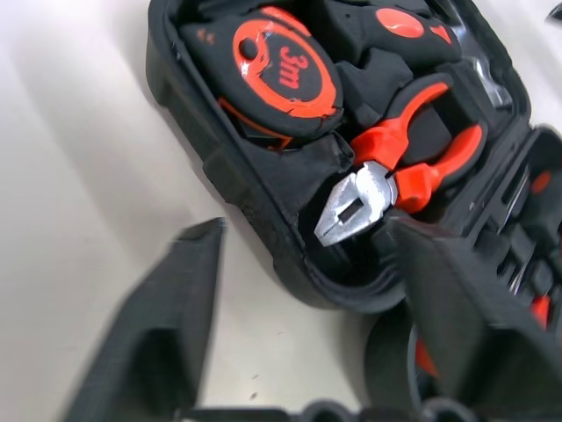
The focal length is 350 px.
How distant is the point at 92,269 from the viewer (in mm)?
106

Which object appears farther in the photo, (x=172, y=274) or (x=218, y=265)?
(x=218, y=265)

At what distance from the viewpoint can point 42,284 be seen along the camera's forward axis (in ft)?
0.325

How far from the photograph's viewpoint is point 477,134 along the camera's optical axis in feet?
0.614

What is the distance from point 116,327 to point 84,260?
5.4cm

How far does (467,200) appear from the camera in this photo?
0.555 feet

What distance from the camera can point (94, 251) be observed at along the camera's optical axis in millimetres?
108

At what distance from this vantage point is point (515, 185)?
0.199 m

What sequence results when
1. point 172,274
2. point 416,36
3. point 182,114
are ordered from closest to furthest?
point 172,274 < point 182,114 < point 416,36

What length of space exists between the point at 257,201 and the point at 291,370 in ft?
0.204

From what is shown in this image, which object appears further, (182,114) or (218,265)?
(182,114)

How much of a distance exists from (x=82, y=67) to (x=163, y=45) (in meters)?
0.034

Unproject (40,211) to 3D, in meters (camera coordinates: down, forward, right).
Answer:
(0.000, 0.104, -0.073)

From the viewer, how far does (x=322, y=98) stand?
0.445ft

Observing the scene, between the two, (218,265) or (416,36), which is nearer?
(218,265)

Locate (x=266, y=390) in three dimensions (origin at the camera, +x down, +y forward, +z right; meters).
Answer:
(0.061, 0.118, -0.005)

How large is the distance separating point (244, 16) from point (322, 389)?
0.471 ft

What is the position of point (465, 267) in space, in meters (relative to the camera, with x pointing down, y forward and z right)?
(0.011, 0.070, 0.038)

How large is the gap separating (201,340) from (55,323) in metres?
0.053

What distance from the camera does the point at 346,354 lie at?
0.137 m

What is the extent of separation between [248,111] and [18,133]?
7.2 cm

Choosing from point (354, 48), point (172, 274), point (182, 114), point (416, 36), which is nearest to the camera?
point (172, 274)

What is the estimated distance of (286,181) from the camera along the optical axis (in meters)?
0.121
